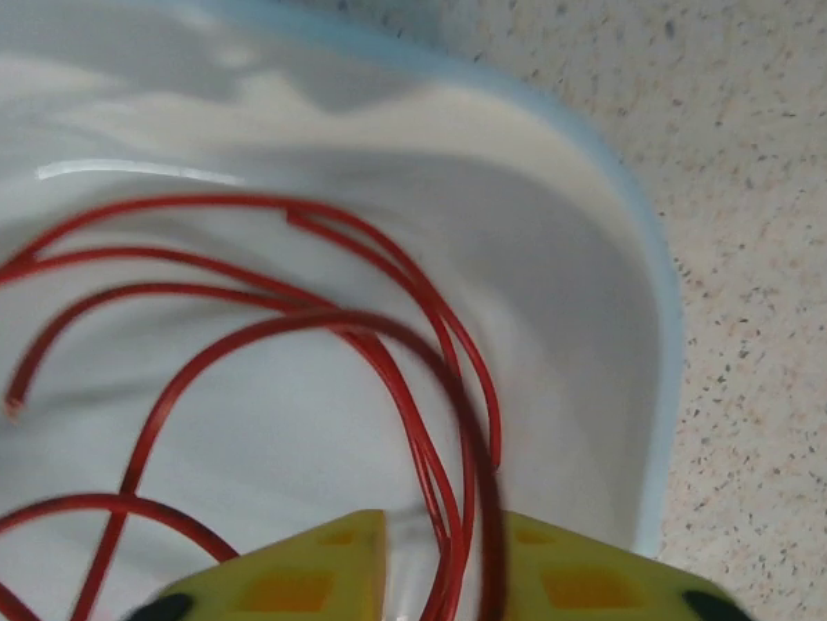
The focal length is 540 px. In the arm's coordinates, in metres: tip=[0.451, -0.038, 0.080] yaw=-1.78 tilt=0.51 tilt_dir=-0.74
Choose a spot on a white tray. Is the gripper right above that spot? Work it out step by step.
White tray: at (592, 318)
Spot straight below the gripper: (374, 456)
Error right in the picture ≈ 0.039 m
Error up in the picture ≈ 0.037 m
Picture right, in the arm's axes = (cos(yaw), sin(yaw)) = (cos(-1.78), sin(-1.78)) = (-0.208, -0.978)
Picture up, in the arm's axes = (-sin(yaw), cos(yaw)) = (0.978, -0.208)
Move = error right · picture right + error up · picture up = 0.039 · (-0.208, -0.978) + 0.037 · (0.978, -0.208) = (0.028, -0.046) m
Goal = tip + move = (0.451, -0.038) + (0.028, -0.046) = (0.479, -0.084) m
Length of the move = √(0.028² + (-0.046)²) = 0.054 m
Lined up (within 0.02 m)? 0.054 ≥ 0.02, so no
